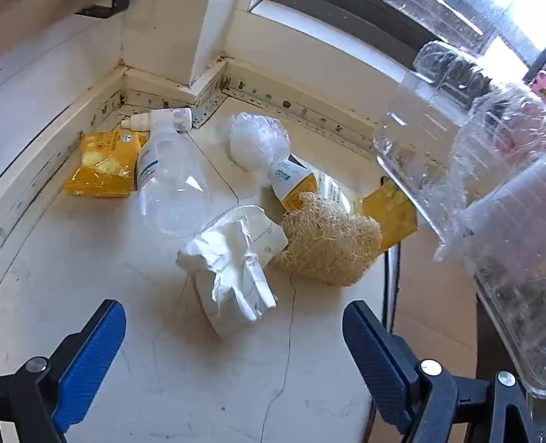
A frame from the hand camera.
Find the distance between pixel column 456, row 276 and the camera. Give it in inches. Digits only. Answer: 13.3
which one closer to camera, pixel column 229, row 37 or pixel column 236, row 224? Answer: pixel column 236, row 224
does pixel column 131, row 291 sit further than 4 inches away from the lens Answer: Yes
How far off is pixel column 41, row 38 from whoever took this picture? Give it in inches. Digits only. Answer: 5.3
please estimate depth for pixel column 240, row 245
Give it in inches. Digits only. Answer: 8.3
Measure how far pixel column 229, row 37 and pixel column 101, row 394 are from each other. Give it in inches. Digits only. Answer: 15.5
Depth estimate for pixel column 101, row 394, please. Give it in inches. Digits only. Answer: 5.9
